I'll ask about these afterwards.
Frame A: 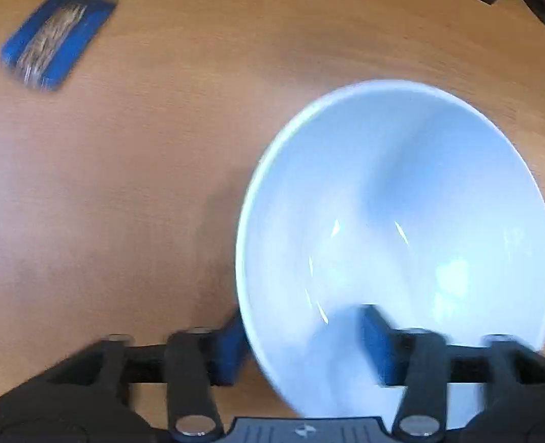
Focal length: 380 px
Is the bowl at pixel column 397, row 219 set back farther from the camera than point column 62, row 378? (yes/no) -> Yes
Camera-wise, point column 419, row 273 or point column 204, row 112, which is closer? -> Point column 419, row 273
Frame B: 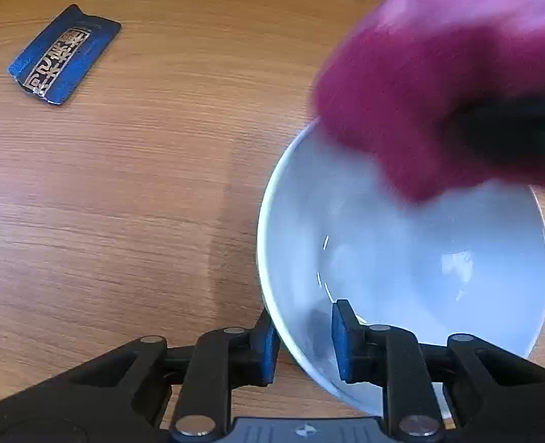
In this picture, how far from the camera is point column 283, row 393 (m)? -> 0.175 m
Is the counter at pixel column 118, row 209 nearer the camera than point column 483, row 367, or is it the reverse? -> Point column 483, row 367
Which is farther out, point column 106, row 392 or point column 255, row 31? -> Point column 255, row 31
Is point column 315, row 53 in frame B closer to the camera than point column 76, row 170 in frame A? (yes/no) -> No
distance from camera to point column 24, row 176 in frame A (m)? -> 0.176 m
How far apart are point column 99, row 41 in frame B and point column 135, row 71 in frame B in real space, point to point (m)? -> 0.043 m
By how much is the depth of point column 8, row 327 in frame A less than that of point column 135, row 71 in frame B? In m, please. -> 0.054 m
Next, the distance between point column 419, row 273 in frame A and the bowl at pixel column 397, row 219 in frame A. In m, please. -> 0.027 m
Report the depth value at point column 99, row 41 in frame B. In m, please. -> 0.214 m
